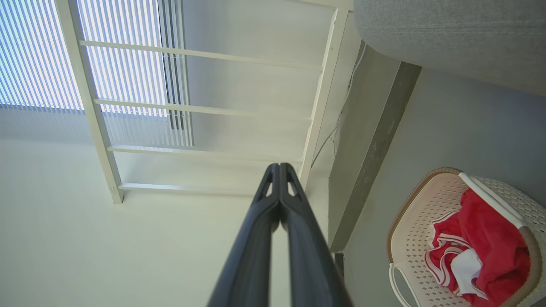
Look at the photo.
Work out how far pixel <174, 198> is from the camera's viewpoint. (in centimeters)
97.5 cm.
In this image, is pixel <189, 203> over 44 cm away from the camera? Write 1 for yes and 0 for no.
1
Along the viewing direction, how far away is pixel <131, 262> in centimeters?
87.5 cm.
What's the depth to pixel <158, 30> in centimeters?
70.4 cm.
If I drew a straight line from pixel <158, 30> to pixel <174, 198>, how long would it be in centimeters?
69.7 cm.
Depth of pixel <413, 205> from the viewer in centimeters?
44.9 cm.
